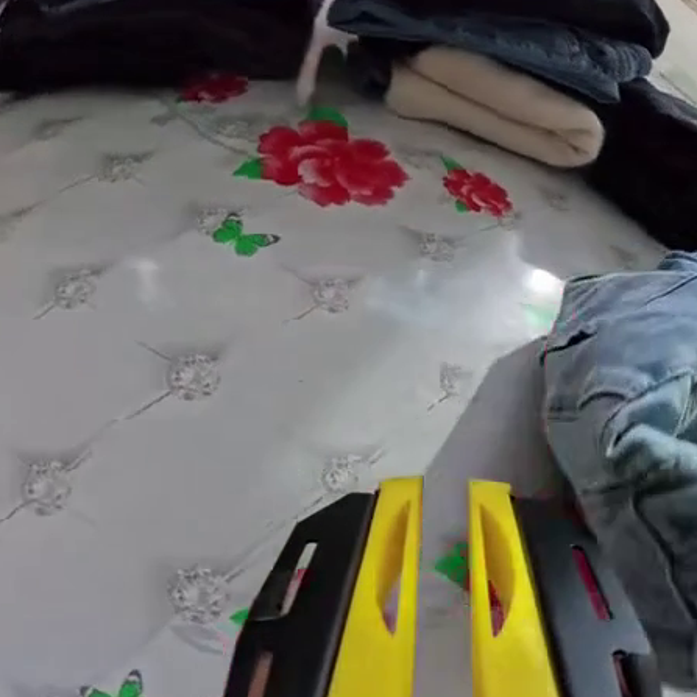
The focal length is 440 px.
<question>Which is closer to where the photo was taken from, the spot at (512, 693) or the spot at (502, 245)?</question>
<answer>The spot at (512, 693).</answer>
<question>Which is closer to where the photo was taken from, the spot at (63, 518) or the spot at (646, 127)?</question>
<answer>The spot at (63, 518).</answer>
<question>Quick one: depth of the spot at (473, 376)?</question>
<answer>Roughly 32.4 centimeters.</answer>
<question>What's the distance from my viewpoint to the spot at (258, 360)?</question>
<answer>Roughly 29.2 centimeters.</answer>
